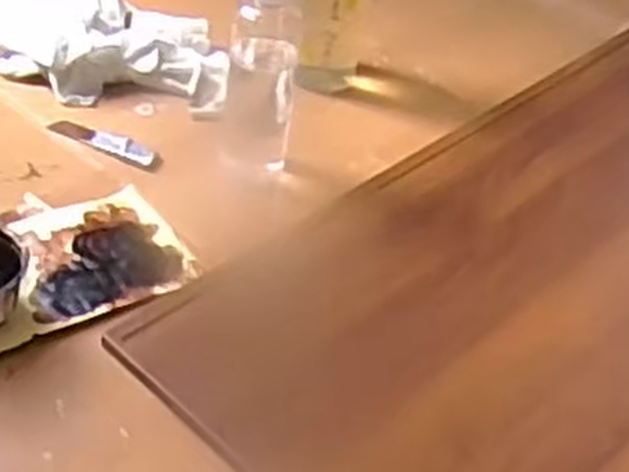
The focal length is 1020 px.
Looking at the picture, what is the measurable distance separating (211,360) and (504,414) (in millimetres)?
210

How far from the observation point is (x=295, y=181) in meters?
0.914

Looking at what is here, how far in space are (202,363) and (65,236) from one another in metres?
0.177

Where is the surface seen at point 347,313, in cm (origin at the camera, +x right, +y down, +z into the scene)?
(2.4, 5.7, 74.9)

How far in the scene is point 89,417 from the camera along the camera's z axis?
0.681m

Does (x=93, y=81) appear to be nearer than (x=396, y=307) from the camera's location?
No

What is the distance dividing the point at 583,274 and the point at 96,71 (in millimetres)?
482

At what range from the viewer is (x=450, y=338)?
30.23 inches

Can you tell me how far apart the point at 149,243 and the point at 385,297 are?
0.197 meters

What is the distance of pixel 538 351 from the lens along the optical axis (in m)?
0.788

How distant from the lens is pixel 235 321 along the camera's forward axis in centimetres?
74.4

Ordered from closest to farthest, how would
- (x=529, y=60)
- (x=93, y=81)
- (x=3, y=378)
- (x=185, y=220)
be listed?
(x=3, y=378)
(x=185, y=220)
(x=93, y=81)
(x=529, y=60)

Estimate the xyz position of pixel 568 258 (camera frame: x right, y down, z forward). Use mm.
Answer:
(215, 20, 887)

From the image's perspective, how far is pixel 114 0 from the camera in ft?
3.371

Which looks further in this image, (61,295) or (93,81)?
(93,81)

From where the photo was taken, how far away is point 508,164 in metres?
0.962

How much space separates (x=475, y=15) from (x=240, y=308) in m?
0.598

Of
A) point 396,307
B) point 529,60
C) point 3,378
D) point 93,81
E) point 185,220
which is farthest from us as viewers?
point 529,60

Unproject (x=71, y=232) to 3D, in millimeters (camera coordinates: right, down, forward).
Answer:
(-197, -3, 818)

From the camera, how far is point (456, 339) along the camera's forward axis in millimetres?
770

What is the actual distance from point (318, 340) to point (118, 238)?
19.9cm

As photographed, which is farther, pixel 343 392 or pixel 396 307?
pixel 396 307

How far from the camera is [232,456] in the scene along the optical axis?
671mm
